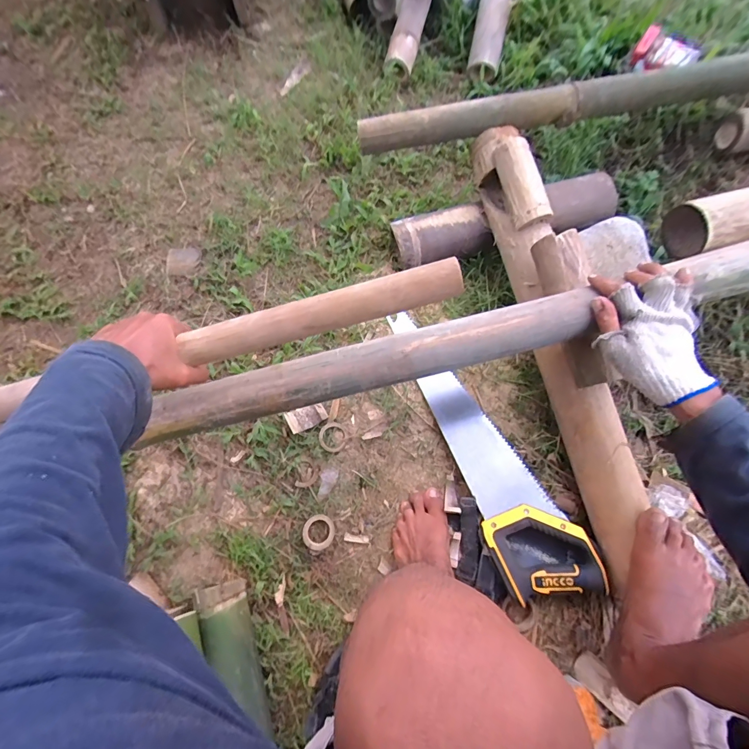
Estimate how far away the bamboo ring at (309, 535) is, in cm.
62.3
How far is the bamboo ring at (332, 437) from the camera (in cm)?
67.5
